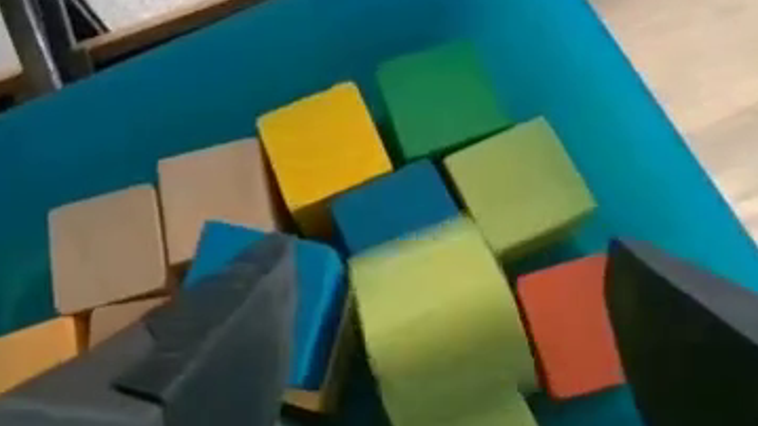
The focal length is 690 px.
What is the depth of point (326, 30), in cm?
17.3
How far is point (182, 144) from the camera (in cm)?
18.5
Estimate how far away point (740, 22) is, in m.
0.225
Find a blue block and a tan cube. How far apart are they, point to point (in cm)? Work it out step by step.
Blue block: at (400, 203), depth ≈ 17.6 cm
Tan cube: at (108, 262), depth ≈ 17.7 cm
Gap across the image ≈ 7.7 cm
Depth gap = 17.7 − 17.6 = 0.1 cm
Total distance = √(gap across the image² + depth gap²) = √(7.7² + 0.1²) = 7.7 cm
